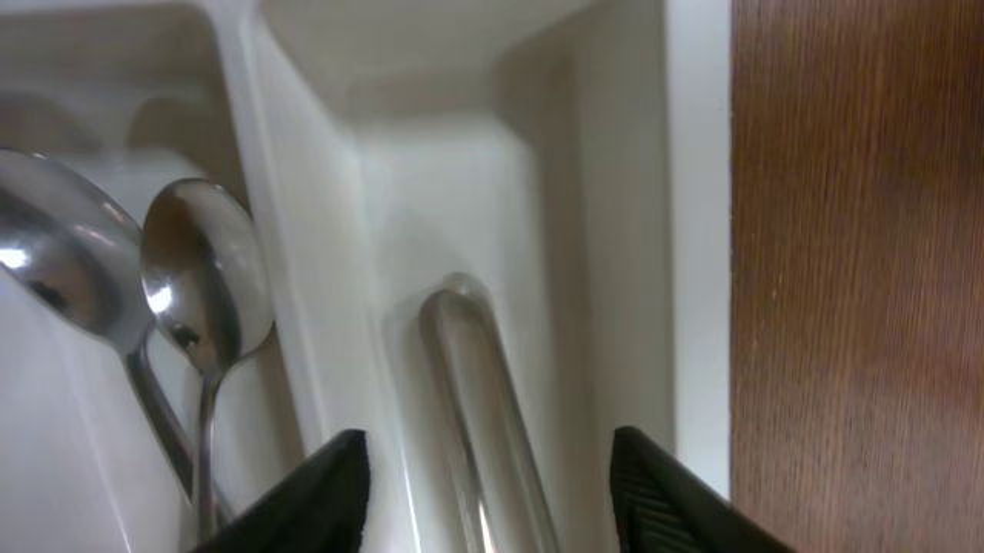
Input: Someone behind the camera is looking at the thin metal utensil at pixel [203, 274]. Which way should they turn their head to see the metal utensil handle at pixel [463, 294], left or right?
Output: right
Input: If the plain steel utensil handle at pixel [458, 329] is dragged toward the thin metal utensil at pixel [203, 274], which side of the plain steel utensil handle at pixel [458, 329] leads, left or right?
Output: left
